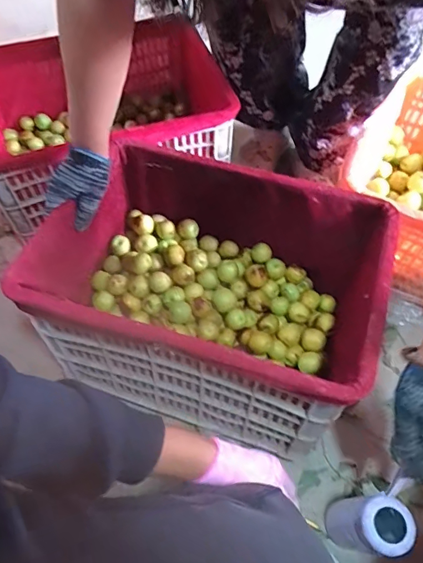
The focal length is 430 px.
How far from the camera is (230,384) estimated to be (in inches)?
23.49

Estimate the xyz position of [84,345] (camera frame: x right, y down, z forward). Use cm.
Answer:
(-19.4, 9.8, 65.5)

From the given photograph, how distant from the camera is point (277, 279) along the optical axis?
2.635ft

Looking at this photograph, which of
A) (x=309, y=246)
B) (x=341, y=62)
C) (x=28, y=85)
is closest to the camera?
(x=341, y=62)

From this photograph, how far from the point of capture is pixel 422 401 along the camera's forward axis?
480mm

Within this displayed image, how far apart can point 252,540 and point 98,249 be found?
55.6cm

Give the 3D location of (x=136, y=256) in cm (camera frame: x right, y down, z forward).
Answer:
(-13.3, -4.5, 77.0)

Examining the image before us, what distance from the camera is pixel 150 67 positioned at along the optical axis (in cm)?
97.9

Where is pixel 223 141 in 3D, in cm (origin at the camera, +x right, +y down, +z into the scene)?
(2.2, -26.8, 83.0)

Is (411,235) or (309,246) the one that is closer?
(411,235)

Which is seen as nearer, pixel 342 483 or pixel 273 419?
pixel 273 419

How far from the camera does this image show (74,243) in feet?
2.27

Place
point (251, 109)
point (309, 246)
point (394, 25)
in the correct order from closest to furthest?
point (394, 25), point (309, 246), point (251, 109)

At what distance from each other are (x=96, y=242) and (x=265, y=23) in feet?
1.53

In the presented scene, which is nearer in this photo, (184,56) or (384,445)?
(384,445)

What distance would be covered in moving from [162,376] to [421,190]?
64.2 centimetres

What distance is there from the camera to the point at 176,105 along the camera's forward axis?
3.197ft

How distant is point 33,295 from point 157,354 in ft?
0.59

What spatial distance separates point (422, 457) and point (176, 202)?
0.56 meters

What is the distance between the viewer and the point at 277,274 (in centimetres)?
79.2

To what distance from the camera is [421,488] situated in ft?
2.32

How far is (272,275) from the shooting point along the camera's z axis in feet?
2.60

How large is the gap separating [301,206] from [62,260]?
40.2cm
